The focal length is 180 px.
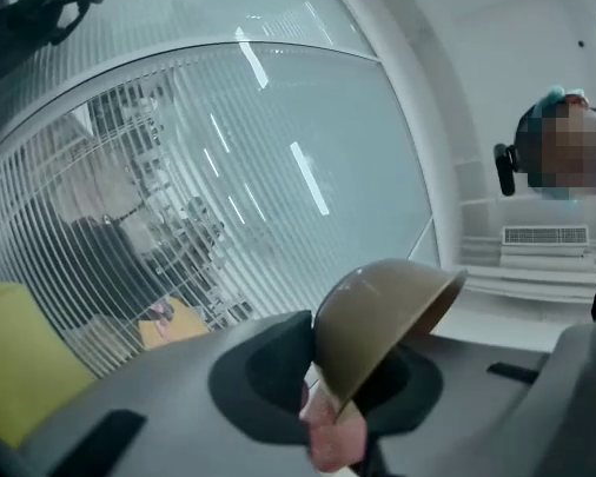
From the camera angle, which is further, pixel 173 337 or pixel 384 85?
pixel 384 85

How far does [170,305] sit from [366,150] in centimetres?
79.1

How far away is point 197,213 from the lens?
14.02 inches

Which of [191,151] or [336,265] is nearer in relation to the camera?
[191,151]

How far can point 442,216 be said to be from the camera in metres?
1.098

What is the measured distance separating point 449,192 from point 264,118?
167.5cm

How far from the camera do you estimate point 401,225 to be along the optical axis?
30.53 inches

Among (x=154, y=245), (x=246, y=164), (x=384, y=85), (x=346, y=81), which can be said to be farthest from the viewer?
(x=384, y=85)

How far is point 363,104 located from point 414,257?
0.825 m

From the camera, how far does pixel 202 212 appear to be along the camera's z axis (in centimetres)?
36.1

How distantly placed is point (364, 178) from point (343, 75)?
444 millimetres

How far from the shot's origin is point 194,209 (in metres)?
0.353

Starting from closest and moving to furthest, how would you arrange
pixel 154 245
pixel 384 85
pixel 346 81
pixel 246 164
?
pixel 154 245, pixel 246 164, pixel 346 81, pixel 384 85

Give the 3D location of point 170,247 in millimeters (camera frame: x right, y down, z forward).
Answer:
(-264, 22, 333)

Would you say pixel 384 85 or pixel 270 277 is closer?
pixel 270 277

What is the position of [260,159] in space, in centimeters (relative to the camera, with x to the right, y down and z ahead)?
(-9.5, -19.5, 41.7)

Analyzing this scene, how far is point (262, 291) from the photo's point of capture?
441 millimetres

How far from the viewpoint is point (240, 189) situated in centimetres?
39.9

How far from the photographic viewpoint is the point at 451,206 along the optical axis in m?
1.274

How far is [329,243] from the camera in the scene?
1.785 ft

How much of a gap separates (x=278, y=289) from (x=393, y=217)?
0.606m

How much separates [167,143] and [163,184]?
89 mm

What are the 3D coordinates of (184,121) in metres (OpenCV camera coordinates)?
(-0.257, -0.249, 0.316)
